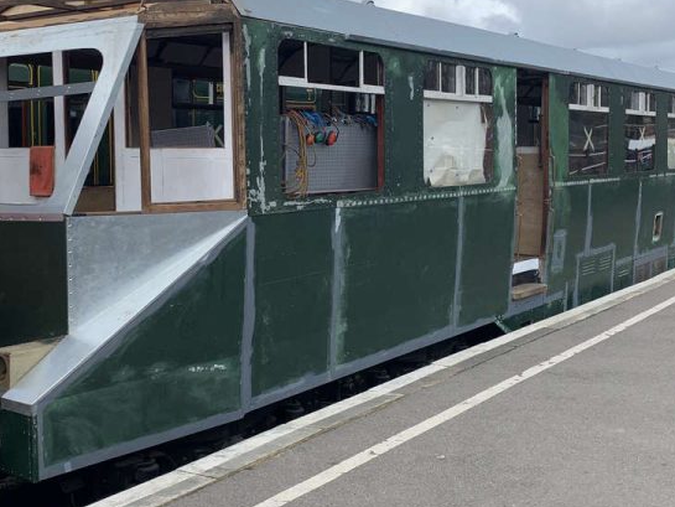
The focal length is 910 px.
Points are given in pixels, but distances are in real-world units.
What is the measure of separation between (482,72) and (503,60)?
1.26 feet

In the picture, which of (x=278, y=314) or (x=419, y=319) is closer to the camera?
(x=278, y=314)

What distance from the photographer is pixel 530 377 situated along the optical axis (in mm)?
6644

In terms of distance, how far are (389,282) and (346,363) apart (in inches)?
27.0

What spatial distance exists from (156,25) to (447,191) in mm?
2973

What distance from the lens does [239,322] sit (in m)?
4.97

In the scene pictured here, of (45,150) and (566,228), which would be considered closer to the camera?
(45,150)

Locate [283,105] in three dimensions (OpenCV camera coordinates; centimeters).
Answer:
(-32, -87, 535)

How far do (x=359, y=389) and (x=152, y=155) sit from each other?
109 inches

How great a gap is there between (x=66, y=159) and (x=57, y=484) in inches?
81.5

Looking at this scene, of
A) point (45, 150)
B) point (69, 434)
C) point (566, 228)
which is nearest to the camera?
point (69, 434)

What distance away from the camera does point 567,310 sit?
933 centimetres

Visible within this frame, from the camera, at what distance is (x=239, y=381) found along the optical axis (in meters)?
5.04

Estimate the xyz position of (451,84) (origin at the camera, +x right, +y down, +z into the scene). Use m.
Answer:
(0.86, -1.27, 6.86)

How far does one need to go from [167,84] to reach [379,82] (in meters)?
1.44

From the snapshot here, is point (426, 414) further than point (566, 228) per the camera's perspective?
No

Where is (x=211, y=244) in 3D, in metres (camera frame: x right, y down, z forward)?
(-0.66, -0.05, 4.73)

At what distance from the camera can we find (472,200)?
7240 mm

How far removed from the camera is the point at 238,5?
187 inches

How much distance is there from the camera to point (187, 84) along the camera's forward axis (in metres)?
6.29

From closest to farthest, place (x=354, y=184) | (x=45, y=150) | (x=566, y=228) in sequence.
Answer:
1. (x=45, y=150)
2. (x=354, y=184)
3. (x=566, y=228)

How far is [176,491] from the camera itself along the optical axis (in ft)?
14.6

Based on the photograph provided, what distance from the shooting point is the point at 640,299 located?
9.84 m
